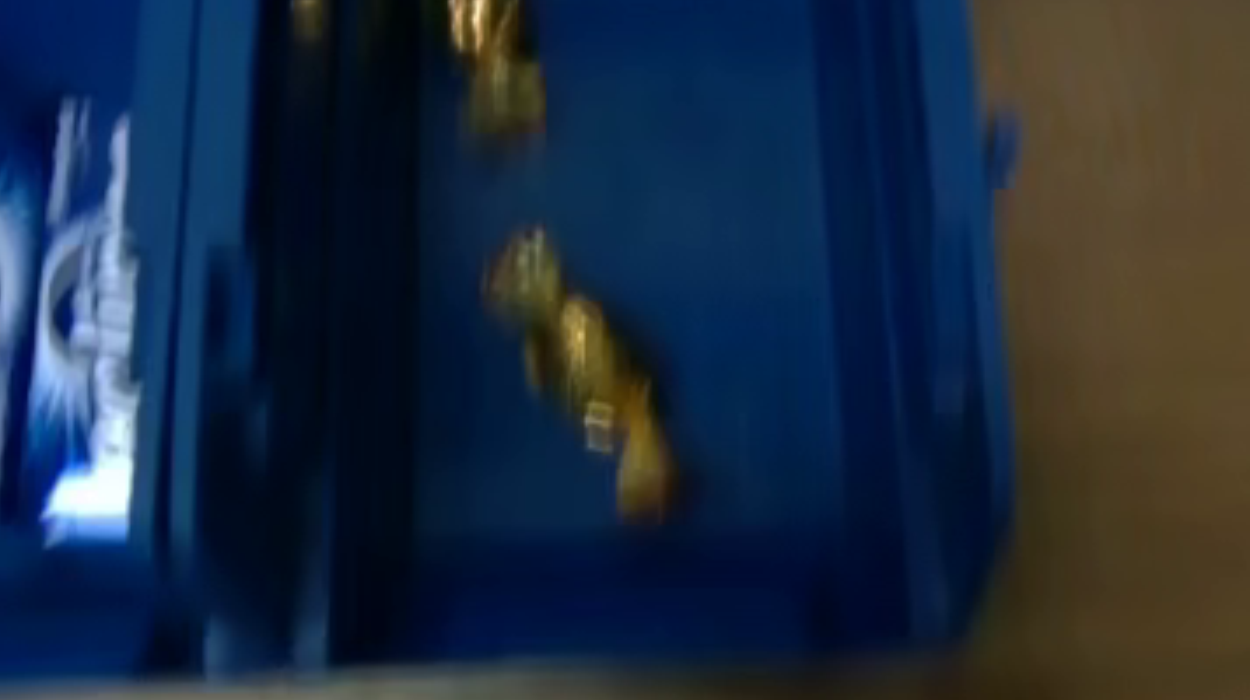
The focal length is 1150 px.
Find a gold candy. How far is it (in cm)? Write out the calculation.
Position in the image: (579, 365)
Endpoints: (502, 257), (670, 498)
Apparent size = sqrt((670 - 502)**2 + (498 - 257)**2) = 294 px
True size ~ 5.6 cm
Depth = focal length * true size / apparent size = 1150 * 5.6 / 294 = 21.9 cm
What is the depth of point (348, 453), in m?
0.175
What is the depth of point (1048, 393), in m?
0.227
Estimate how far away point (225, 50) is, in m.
0.144
